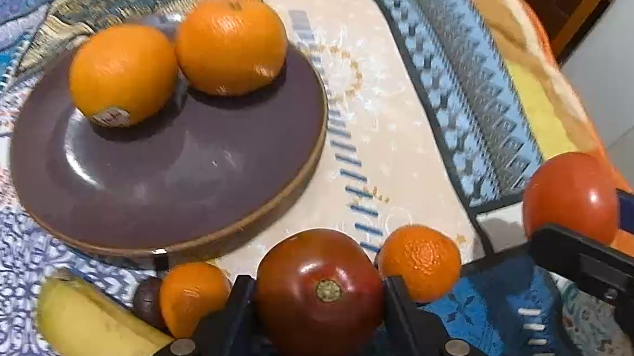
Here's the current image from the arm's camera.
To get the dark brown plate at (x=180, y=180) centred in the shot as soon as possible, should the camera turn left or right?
left
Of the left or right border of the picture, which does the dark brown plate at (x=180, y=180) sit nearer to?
left
